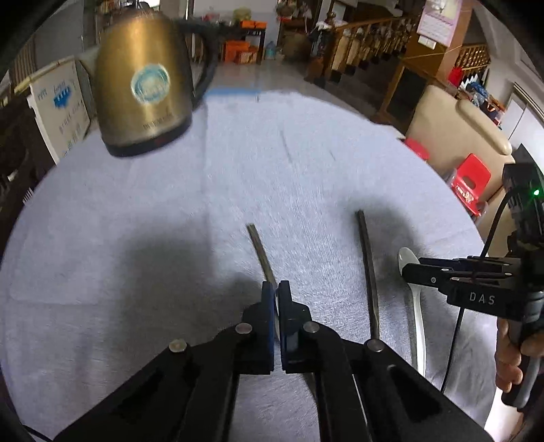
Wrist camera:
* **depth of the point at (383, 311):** 6.5 in.
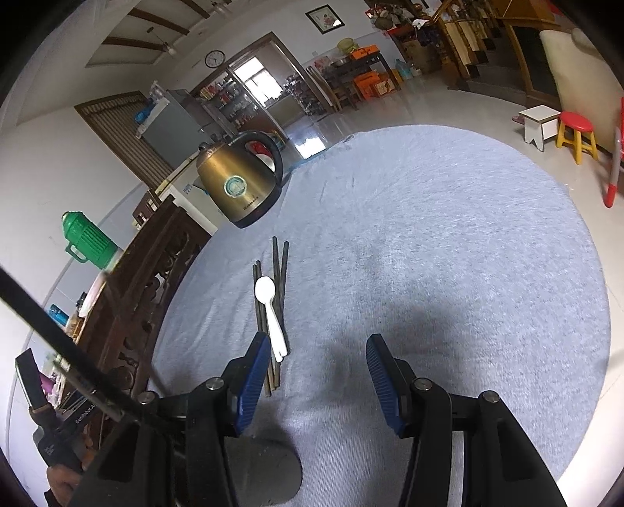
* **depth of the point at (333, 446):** 6.6 in.
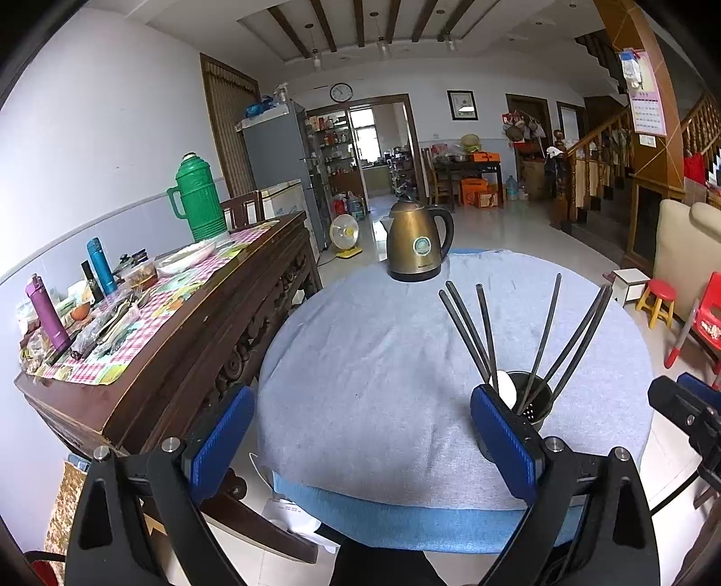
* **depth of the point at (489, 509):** 8.9 in.
